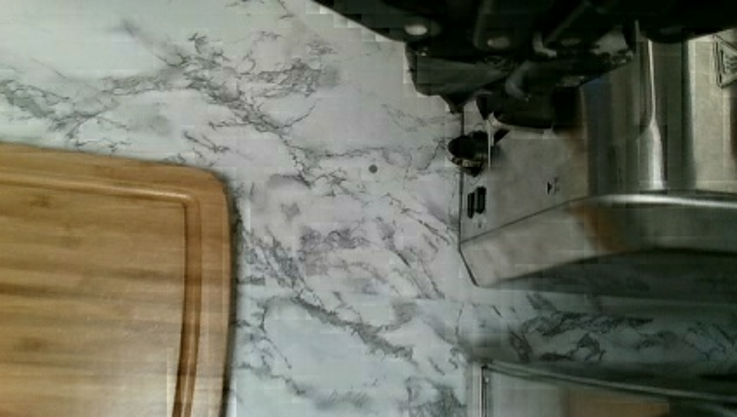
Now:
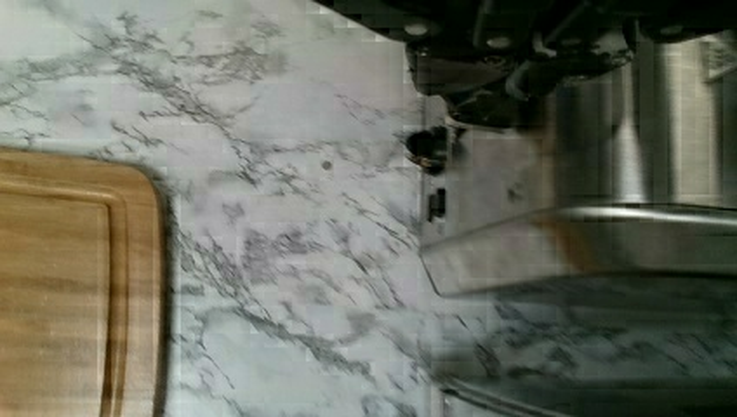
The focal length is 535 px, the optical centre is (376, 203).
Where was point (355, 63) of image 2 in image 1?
[397, 76]
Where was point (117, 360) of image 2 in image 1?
[190, 341]
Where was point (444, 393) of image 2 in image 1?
[482, 370]
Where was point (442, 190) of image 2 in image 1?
[481, 188]
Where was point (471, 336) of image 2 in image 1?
[505, 323]
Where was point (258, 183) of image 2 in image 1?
[312, 185]
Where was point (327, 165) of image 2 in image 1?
[374, 169]
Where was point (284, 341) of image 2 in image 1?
[335, 327]
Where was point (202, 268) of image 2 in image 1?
[263, 261]
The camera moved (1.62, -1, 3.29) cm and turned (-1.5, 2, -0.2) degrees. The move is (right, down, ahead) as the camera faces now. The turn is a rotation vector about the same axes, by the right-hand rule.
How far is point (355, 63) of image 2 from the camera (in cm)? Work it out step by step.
Match in image 1: (397, 76)
Lens distortion: small
Without the rotation = (397, 76) rotated by (1.5, -2, 0.2) degrees = (379, 61)
Parallax in x = 379 − 355 = 24 px
Pixels from centre = 379 − 376 = 3 px
Depth = (focal length × move right − pixels from centre × move ahead) / parallax = (535 × 1.62 − 3 × 3.29) / 24 = (866.7 − 9.87) / 24 = 856.83 / 24 = 35.7 cm
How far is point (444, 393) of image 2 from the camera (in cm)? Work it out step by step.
Match in image 1: (482, 370)
Lens distortion: small
Without the rotation = (482, 370) rotated by (1.5, -2, 0.2) degrees = (461, 354)
Parallax in y = 354 − 393 = -39 px
Pixels from centre = 354 − 203 = 151 px
Depth = (focal length × move down − pixels from centre × move ahead) / parallax = (535 × (-1) − 151 × 3.29) / (-39) = (-535 − 496.79) / (-39) = -1031.79 / (-39) = 26.5 cm
